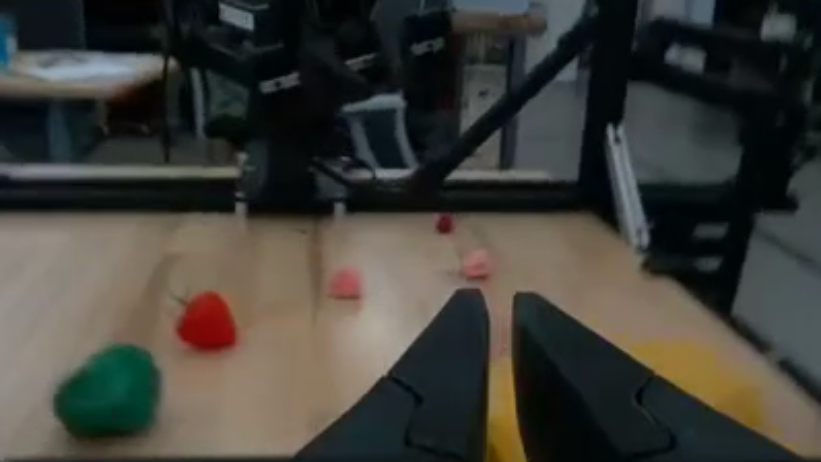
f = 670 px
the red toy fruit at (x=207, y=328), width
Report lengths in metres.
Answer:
0.036 m
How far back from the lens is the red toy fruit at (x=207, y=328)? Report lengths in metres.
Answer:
0.466 m
